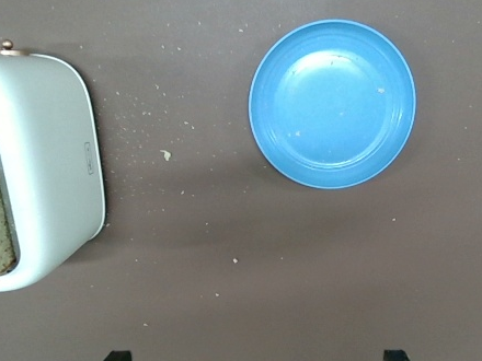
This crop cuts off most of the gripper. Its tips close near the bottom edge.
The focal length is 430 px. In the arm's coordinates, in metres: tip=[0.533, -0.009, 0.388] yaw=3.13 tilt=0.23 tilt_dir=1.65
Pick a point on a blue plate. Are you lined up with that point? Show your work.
Blue plate: pixel (332, 103)
Spot straight below the gripper: (271, 154)
Error right in the picture: about 0.076 m
Error up in the picture: about 0.058 m
Picture right, in the arm's axes = (cos(yaw), sin(yaw)) = (cos(3.13), sin(3.13)) = (-1.000, 0.012)
Picture up, in the arm's axes = (-sin(yaw), cos(yaw)) = (-0.012, -1.000)
Move = error right * picture right + error up * picture up = 0.076 * (-1.000, 0.012) + 0.058 * (-0.012, -1.000) = (-0.077, -0.057) m
Target = tip + move = (0.533, -0.009) + (-0.077, -0.057) = (0.456, -0.066) m
Distance to move = sqrt((-0.077)^2 + (-0.057)^2) = 0.096 m
Lined up (within 0.02 m)? 0.096 >= 0.02, so no
